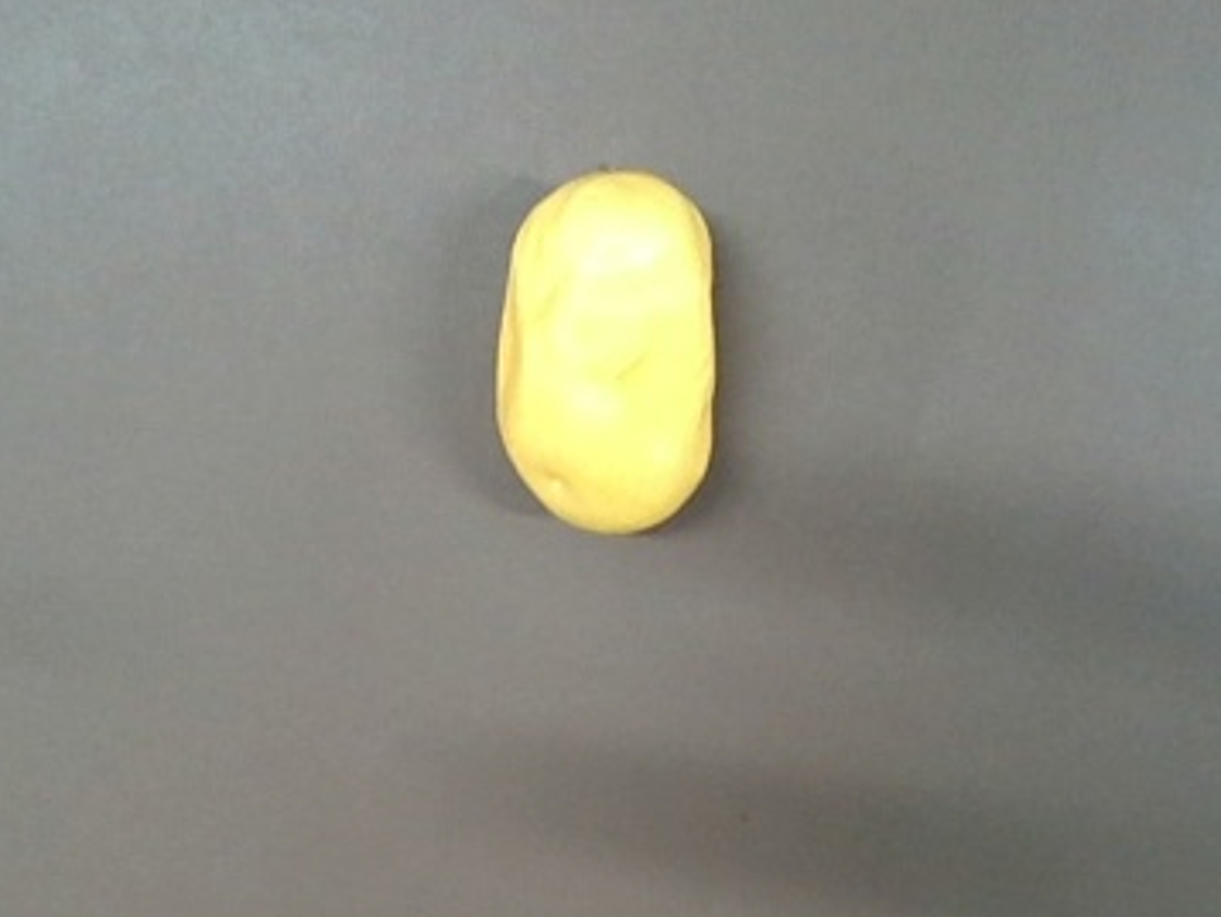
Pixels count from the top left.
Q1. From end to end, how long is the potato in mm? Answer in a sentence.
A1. Judging from the image, the potato is about 86 millimetres long.

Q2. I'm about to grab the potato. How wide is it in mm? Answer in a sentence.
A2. Measured across, the potato comes to 51 millimetres.

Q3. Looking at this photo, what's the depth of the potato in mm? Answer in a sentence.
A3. The camera sees the potato at a depth of 308 millimetres.

